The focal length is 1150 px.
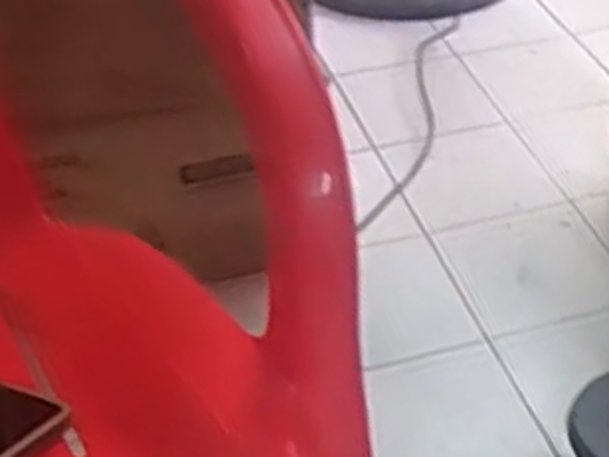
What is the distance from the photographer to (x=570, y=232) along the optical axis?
1.53 metres

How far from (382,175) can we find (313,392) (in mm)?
1029

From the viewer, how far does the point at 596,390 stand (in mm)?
1213

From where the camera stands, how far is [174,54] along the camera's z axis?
1265mm

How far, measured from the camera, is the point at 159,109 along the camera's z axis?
1.31 meters

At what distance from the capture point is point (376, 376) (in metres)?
1.31

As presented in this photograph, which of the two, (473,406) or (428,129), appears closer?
(473,406)

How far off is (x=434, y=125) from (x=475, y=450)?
0.73 metres

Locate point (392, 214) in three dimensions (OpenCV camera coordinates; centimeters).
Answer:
(12.4, -1.9, 160.8)

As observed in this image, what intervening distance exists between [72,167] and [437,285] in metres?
0.47

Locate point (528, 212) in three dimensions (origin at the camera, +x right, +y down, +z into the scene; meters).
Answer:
(0.313, -0.022, 1.577)

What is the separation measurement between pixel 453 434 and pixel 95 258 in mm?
547

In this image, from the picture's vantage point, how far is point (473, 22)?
2.21 metres

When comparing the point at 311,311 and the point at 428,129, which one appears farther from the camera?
the point at 428,129

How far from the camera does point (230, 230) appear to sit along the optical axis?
56.62 inches

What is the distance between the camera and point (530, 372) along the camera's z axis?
1.31 meters

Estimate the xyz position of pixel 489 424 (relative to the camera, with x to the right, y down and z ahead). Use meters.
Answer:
(0.202, 0.213, 1.238)

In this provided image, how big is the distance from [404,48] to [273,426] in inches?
60.75

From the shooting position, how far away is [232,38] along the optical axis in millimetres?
772

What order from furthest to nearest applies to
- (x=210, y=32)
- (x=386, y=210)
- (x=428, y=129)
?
(x=428, y=129) > (x=386, y=210) > (x=210, y=32)

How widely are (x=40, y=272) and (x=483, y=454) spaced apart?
563 millimetres

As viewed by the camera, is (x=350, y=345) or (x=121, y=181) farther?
(x=121, y=181)

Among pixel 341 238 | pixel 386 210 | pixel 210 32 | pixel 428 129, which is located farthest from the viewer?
pixel 428 129
